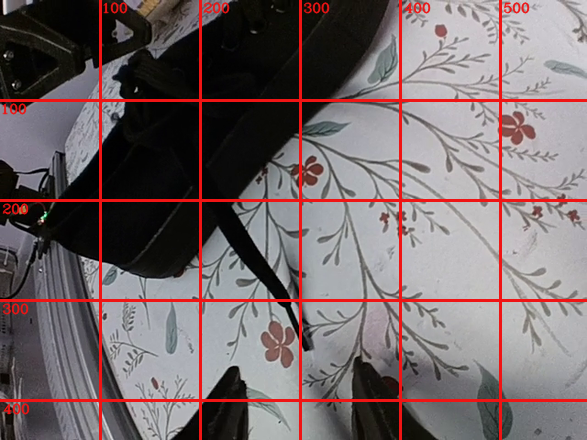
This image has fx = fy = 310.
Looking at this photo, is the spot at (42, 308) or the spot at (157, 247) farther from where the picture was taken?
spot at (42, 308)
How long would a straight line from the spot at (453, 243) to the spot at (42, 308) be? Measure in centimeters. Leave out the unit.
47.6
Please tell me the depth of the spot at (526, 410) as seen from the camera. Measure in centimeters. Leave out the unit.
6.4
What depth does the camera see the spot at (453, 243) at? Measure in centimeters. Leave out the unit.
9.4
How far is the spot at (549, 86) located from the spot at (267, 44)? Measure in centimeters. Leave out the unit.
12.0
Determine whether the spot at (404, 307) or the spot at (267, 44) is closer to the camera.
spot at (404, 307)
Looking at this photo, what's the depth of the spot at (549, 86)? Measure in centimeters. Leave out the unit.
8.4
